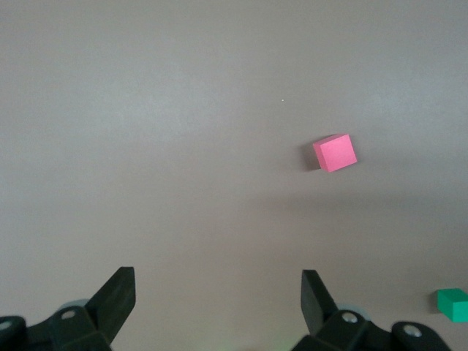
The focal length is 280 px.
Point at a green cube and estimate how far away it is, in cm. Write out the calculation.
Pixel: (452, 300)
Edge pixels: (452, 289), (452, 321)
Size in pixels = 321 − 289 = 32 px
Physical size ≈ 7.1 cm
Distance from the camera = focal length × physical size ÷ size in pixels = 280 × 7.1 ÷ 32 = 62.1 cm
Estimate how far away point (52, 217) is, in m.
0.67
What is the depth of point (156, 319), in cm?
70.1
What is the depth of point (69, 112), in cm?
62.3
